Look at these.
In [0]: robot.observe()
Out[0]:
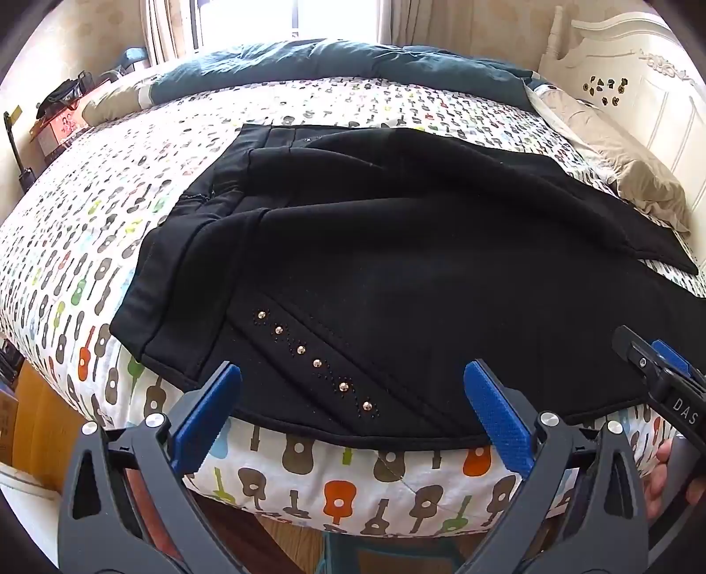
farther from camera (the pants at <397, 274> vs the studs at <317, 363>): the pants
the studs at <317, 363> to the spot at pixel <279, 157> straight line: 17.1cm
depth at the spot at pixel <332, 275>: 17.0cm
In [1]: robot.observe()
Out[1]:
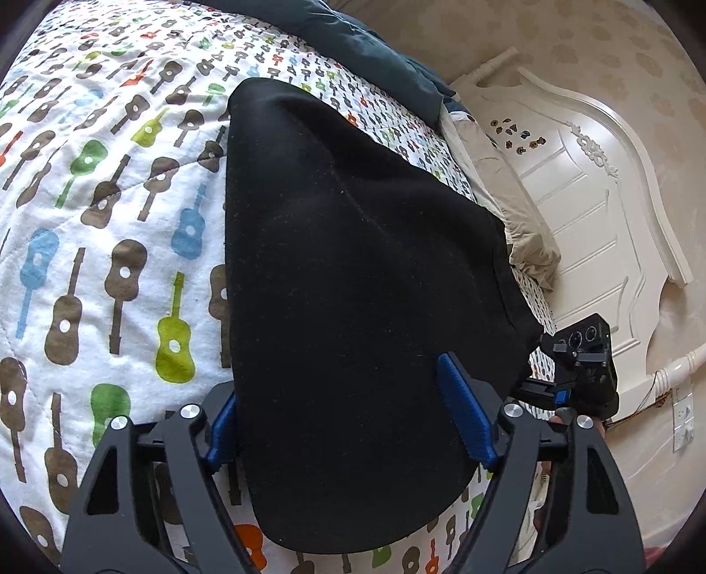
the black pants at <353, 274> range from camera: 12.3cm
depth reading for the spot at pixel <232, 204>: 10.8cm
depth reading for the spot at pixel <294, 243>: 11.1cm
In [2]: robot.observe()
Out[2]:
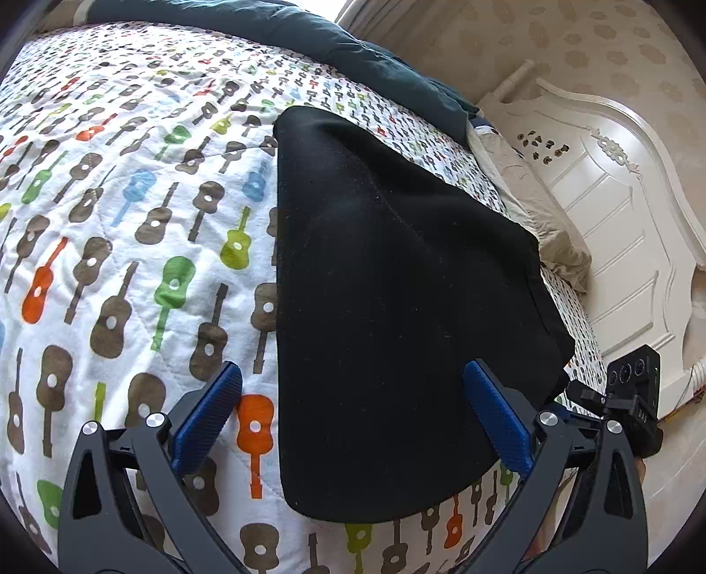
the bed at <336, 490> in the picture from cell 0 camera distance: 11.5cm
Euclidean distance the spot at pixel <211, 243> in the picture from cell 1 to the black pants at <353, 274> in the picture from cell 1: 7.2cm
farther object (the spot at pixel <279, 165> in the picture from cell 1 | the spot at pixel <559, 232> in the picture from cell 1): the spot at pixel <559, 232> in the picture from cell 1
